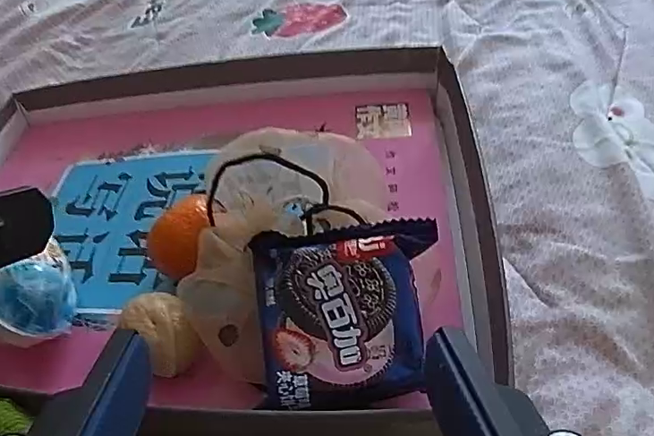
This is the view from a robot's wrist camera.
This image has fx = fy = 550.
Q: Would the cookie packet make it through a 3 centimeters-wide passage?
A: no
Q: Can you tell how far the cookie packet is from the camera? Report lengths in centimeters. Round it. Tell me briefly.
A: 18 centimeters from the camera.
